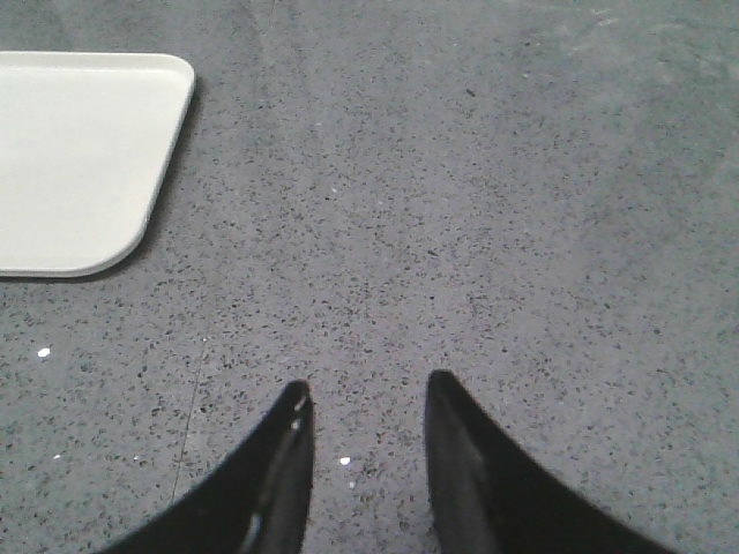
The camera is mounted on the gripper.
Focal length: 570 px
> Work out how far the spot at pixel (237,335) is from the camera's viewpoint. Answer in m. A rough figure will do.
0.29
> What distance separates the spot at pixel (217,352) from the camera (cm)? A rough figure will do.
29
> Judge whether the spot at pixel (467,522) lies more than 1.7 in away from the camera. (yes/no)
yes
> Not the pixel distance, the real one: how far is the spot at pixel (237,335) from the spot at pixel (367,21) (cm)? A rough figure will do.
35
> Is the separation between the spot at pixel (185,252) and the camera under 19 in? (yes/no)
yes
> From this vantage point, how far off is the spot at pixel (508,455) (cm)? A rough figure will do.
8
